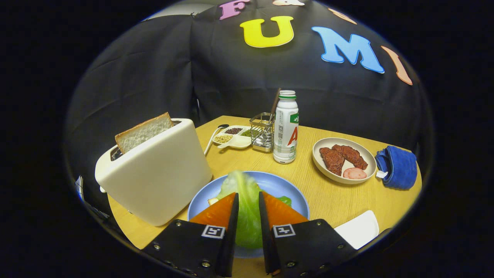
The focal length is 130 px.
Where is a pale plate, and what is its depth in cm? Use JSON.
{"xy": [328, 142], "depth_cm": 36.9}
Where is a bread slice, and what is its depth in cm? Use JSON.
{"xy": [146, 132], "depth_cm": 15.8}
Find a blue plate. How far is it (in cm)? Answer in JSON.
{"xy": [278, 187], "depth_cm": 23.1}
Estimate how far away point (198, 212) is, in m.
0.18
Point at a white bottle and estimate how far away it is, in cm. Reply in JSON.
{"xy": [287, 108], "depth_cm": 25.4}
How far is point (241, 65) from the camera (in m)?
0.55
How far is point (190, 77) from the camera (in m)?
0.71
